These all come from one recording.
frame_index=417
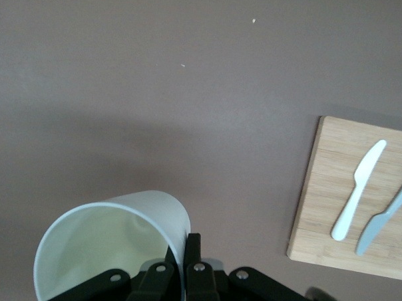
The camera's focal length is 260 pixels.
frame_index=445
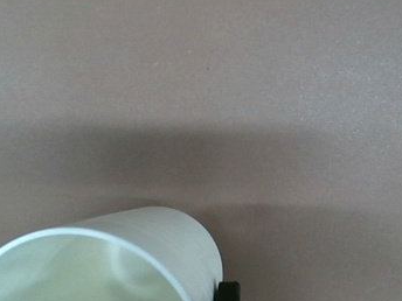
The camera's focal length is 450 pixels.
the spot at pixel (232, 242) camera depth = 22.9 cm
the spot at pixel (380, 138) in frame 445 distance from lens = 21.3 cm
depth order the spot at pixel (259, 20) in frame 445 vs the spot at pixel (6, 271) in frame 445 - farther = the spot at pixel (259, 20) in frame 445
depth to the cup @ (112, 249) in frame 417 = 18.7 cm
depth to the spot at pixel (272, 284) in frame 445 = 22.6 cm
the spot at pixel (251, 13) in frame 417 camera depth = 38.7 cm
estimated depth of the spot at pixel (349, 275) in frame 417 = 43.0 cm
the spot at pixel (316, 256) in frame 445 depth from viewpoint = 22.1 cm
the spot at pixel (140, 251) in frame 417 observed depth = 20.3 cm
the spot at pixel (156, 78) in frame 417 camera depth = 39.4 cm
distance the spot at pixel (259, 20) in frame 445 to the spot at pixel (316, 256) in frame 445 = 12.0 cm
